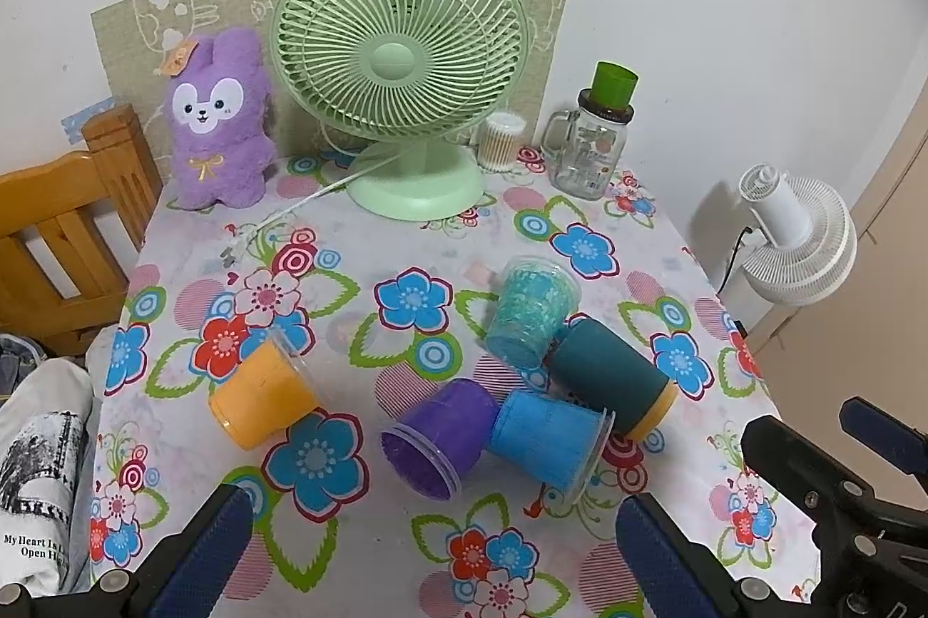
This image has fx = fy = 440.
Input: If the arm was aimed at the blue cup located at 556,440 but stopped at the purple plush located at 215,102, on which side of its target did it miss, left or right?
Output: left
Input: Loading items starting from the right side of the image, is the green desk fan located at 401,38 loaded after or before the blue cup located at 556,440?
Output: after
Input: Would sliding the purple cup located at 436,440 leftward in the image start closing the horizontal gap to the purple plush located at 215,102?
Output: yes
